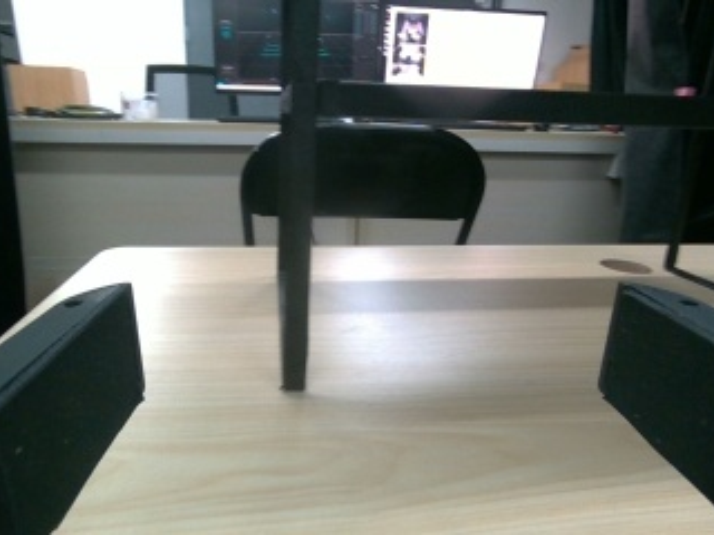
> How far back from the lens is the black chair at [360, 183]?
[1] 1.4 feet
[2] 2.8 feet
2
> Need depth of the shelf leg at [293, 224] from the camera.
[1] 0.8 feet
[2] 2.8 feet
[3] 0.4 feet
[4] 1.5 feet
1
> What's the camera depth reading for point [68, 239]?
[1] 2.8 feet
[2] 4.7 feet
2
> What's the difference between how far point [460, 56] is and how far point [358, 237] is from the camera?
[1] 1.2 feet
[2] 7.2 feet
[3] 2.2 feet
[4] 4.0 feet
1
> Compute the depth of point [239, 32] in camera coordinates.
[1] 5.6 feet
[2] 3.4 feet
1
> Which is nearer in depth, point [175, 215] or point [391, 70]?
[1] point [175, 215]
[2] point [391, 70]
1
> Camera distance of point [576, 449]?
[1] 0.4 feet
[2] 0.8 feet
2
